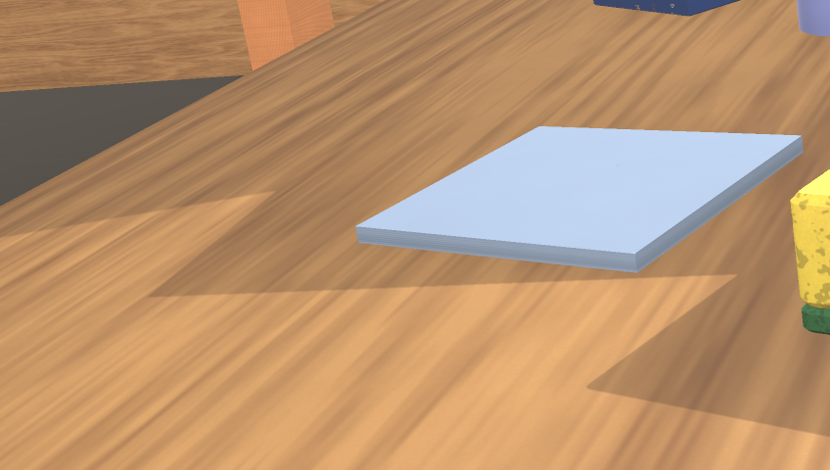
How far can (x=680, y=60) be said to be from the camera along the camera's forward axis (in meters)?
0.61

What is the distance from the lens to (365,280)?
428mm

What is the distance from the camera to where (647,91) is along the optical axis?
56.9cm

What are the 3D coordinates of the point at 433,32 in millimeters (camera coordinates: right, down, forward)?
(9, -103, 751)

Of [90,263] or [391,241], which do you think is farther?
[90,263]

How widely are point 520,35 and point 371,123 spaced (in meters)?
0.14

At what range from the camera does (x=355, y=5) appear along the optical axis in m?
4.57

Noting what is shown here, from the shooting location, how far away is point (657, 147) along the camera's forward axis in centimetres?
48.0

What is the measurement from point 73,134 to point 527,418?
428.9 centimetres

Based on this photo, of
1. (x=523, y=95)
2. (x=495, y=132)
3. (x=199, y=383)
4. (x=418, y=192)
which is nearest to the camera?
(x=199, y=383)

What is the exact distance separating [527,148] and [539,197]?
2.18 inches

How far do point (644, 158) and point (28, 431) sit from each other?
21.1cm

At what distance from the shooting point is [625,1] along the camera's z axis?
0.72 metres

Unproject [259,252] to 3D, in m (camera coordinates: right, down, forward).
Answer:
(-0.049, 0.005, 0.469)

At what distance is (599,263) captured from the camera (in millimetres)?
403

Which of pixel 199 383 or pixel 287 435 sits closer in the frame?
pixel 287 435

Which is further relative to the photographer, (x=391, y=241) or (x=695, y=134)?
(x=695, y=134)

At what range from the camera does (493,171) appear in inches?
19.16

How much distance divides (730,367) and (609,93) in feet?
0.85

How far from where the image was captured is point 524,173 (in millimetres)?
479

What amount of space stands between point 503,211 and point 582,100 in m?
0.14

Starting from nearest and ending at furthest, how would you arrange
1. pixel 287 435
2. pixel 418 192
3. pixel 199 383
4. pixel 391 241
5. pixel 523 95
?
pixel 287 435, pixel 199 383, pixel 391 241, pixel 418 192, pixel 523 95

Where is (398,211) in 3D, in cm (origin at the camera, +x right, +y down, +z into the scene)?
(-0.5, -0.7, 46.4)
